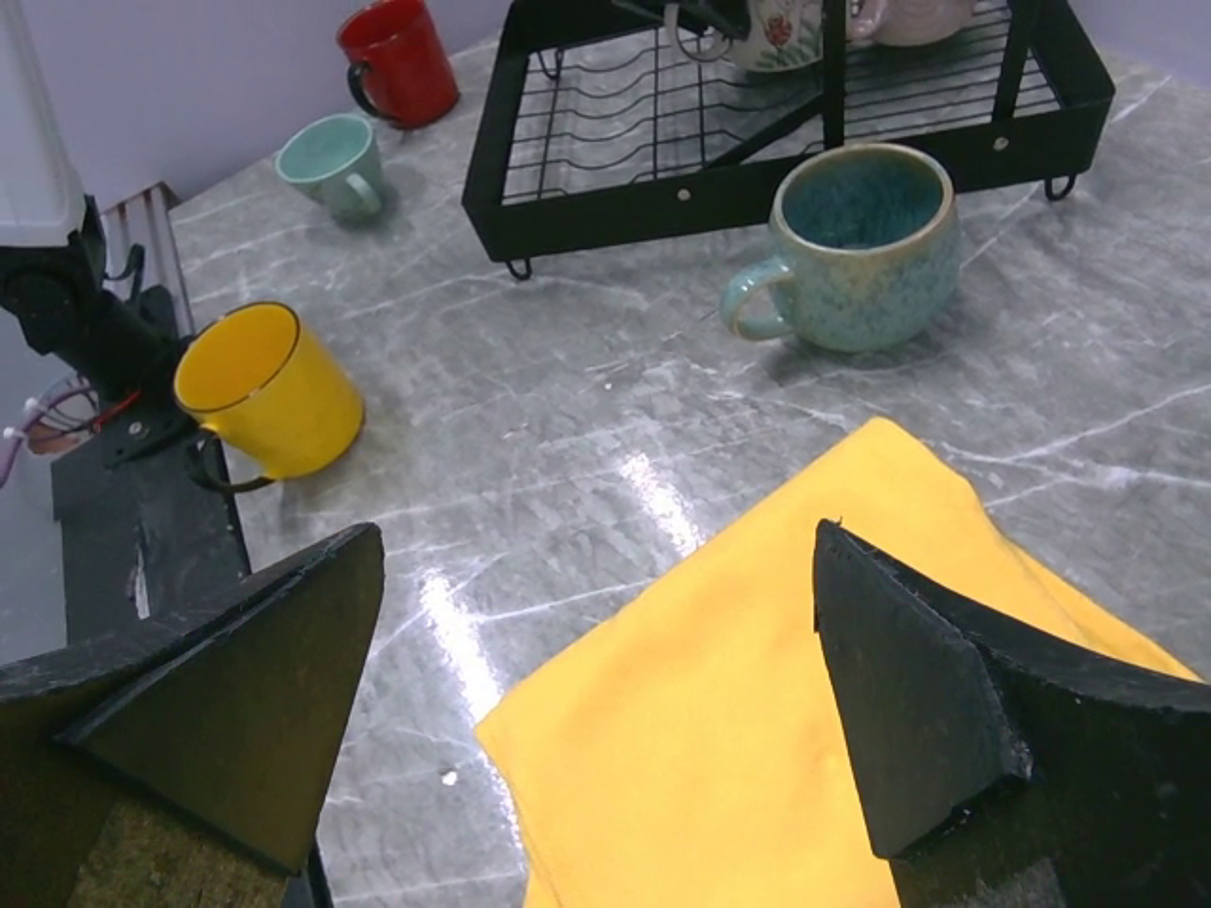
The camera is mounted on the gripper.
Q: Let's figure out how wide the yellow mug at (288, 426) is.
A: 0.092m
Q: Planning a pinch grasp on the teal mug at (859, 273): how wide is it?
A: 0.098m
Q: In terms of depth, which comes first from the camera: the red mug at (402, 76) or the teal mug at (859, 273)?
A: the teal mug
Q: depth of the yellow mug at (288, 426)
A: 0.459m
